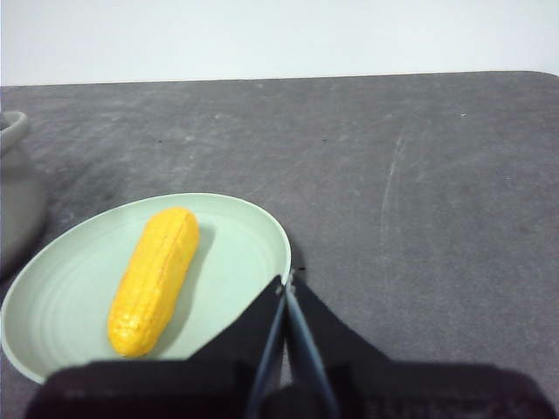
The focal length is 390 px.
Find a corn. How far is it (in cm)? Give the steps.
Location: (142, 307)
Opposite edges: (126, 271), (178, 291)
Size in pixels = √((178 - 126)² + (291 - 271)²) = 56 px
Actual size ≈ 3.7 cm
Distance = focal length × actual size / size in pixels = 390 × 3.7 / 56 = 25.8 cm
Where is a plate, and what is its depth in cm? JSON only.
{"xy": [57, 303], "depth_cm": 29.1}
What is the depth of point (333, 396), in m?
0.070
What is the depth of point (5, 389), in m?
0.242
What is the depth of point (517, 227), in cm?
33.8
